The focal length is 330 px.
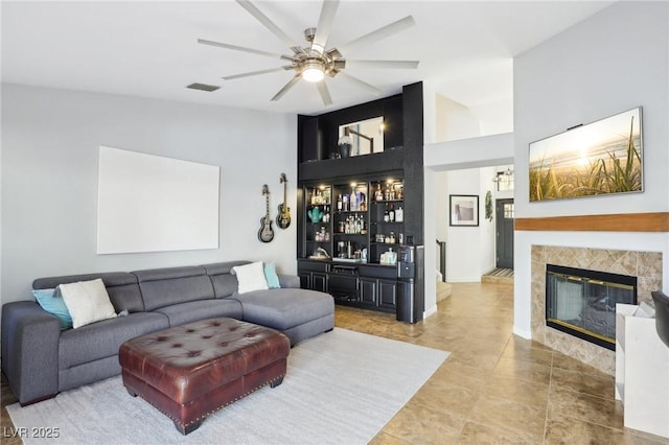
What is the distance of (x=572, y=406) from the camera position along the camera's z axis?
2.49 meters

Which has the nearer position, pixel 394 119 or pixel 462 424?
pixel 462 424

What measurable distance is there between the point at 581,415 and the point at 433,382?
1055 mm

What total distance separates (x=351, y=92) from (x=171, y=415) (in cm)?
445

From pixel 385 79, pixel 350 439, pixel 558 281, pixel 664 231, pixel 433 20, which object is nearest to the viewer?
pixel 350 439

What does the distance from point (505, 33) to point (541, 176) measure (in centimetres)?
159

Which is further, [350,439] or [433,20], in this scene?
[433,20]

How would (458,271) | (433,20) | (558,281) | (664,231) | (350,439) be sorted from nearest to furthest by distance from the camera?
(350,439) < (664,231) < (433,20) < (558,281) < (458,271)

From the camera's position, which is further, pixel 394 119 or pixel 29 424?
pixel 394 119

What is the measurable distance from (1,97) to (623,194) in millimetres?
5922

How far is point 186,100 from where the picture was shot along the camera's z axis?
458cm

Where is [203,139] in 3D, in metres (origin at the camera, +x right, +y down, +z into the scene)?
(-1.93, -1.23, 4.83)

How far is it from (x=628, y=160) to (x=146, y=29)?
4304mm

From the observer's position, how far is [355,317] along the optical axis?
16.2 ft

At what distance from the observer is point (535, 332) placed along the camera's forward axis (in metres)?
3.88

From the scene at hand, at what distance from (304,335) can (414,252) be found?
76.1 inches

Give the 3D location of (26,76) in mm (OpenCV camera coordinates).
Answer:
(-3060, -1450, 3258)

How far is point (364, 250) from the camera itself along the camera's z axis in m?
5.63

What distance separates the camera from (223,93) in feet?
14.6

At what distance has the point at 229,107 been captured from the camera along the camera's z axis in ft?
16.7

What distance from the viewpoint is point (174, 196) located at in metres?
4.48

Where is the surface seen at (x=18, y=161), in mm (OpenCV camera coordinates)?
(-3204, -620, 3320)

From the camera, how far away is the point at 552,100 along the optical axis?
3637 millimetres
